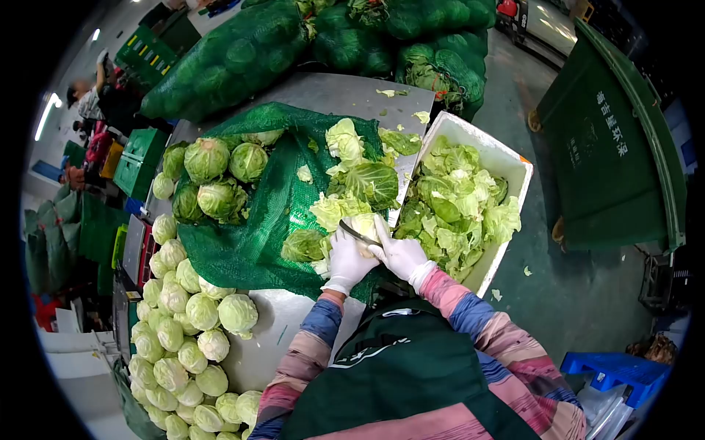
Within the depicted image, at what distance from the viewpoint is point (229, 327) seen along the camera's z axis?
51.8 centimetres

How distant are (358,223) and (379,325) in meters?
0.221

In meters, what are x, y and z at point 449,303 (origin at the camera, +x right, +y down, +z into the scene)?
(0.160, 0.146, 0.374)

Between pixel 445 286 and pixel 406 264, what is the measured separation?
0.291 ft

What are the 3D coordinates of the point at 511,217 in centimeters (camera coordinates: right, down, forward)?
(52.4, -2.2, 66.6)

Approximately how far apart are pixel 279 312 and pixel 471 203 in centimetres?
69.5

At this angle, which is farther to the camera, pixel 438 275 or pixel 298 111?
pixel 298 111

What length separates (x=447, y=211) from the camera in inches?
24.63

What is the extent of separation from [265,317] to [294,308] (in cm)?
11.5

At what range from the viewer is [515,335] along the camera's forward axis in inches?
10.67

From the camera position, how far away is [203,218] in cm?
64.3

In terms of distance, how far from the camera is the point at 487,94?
4.746ft

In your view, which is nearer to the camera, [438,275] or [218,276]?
[438,275]

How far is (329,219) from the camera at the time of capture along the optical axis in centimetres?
61.3

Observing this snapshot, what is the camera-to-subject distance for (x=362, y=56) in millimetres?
785

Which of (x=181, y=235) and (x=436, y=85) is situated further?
(x=436, y=85)

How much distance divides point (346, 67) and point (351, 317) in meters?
0.983

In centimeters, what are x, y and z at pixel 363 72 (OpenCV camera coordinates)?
(0.9, -68.6, 85.3)

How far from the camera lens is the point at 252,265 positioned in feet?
1.595

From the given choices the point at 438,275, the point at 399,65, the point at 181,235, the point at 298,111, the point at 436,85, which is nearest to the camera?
the point at 438,275

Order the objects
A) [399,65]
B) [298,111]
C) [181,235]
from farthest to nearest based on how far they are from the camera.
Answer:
[399,65] → [298,111] → [181,235]

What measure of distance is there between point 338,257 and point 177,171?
0.832 metres

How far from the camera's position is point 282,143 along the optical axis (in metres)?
0.680
